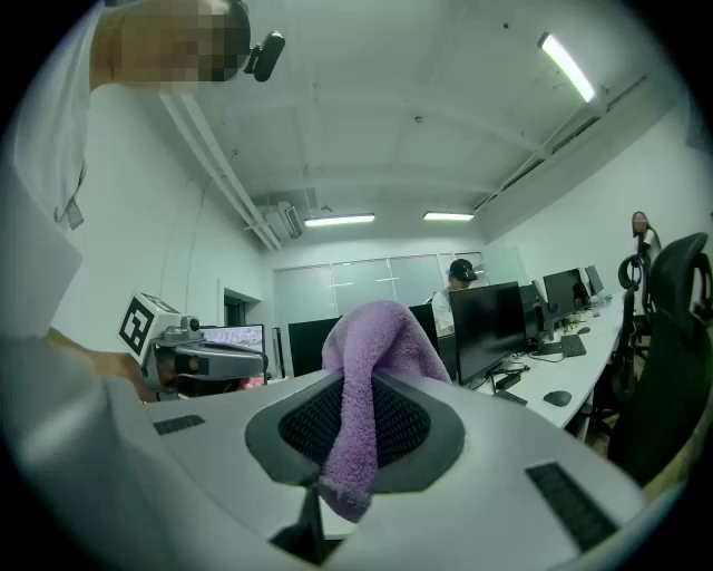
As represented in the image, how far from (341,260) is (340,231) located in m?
0.66

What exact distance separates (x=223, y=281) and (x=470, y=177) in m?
4.82

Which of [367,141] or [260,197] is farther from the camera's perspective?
[260,197]

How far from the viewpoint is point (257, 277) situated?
118.58 inches

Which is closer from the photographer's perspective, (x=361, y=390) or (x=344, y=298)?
(x=361, y=390)

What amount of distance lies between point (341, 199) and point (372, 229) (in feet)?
3.04

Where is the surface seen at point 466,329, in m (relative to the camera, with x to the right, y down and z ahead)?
(0.427, 0.178, 0.579)

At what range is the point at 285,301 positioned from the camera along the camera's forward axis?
3.14 meters

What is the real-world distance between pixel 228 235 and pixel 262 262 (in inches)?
45.48

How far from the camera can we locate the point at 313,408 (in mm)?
66

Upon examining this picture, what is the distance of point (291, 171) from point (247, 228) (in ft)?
3.83

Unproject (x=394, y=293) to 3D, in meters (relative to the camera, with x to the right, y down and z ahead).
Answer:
(0.773, 0.199, 3.363)

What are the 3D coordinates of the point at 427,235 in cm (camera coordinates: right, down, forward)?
(165.3, -113.3, 370.8)

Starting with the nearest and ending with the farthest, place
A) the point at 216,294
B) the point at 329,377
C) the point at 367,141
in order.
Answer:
the point at 329,377, the point at 216,294, the point at 367,141

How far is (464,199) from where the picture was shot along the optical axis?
3503mm

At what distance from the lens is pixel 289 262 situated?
10.796ft

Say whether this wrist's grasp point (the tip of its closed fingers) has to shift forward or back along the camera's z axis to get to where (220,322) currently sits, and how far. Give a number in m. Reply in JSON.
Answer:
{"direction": "forward", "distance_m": 1.621}

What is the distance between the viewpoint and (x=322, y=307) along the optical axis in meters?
3.19

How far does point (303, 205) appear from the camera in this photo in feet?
10.37

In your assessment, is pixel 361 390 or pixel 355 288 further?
pixel 355 288

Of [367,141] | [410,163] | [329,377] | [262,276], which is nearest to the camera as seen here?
[329,377]

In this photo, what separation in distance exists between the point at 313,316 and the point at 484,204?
4666mm

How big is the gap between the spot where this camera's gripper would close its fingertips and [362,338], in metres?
0.02

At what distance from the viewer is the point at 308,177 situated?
2585 mm

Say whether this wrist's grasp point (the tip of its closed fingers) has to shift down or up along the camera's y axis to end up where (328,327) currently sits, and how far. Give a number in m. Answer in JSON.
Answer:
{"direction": "down", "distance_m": 0.106}

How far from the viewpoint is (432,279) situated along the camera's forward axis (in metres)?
3.50

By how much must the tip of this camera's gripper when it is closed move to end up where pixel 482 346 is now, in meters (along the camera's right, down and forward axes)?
(0.541, 0.210, 0.486)
